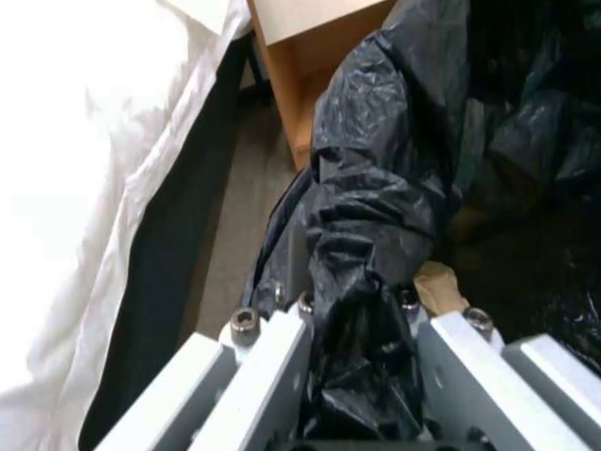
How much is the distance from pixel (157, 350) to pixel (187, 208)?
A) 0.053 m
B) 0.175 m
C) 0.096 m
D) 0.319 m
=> B
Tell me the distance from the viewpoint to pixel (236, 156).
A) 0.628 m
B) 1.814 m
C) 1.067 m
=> C
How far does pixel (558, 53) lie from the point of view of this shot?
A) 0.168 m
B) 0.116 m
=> A
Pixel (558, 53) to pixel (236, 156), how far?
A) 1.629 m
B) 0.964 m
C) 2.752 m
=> B
